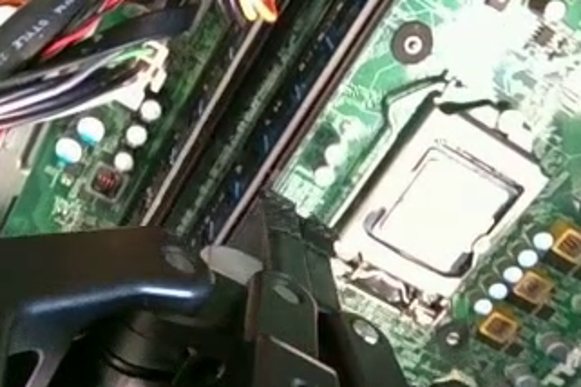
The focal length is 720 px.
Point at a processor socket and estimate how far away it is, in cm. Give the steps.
Location: (453, 185)
Edge pixels: (386, 278), (494, 133)
Span in the image = √((494 − 386)² + (278 − 133)²) = 181 px
Physical span ≈ 5.6 cm
Distance from the camera = focal length × physical span ÷ span in the image = 720 × 5.6 ÷ 181 = 22.3 cm
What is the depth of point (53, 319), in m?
0.092
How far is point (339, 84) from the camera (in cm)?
20.2
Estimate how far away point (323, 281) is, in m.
0.139
